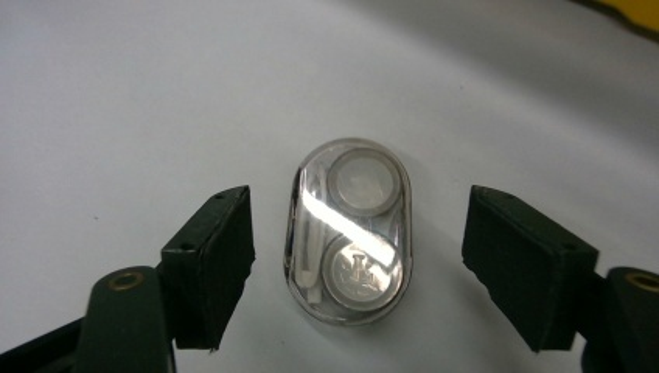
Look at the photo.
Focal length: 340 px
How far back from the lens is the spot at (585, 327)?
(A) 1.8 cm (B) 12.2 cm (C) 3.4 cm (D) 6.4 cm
D
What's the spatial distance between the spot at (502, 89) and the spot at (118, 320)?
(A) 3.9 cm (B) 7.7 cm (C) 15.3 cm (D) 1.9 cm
C
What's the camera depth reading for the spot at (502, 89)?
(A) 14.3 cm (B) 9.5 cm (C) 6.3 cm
A
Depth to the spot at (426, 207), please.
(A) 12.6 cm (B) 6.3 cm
A
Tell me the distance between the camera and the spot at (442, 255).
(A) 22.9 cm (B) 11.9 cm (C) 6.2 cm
B
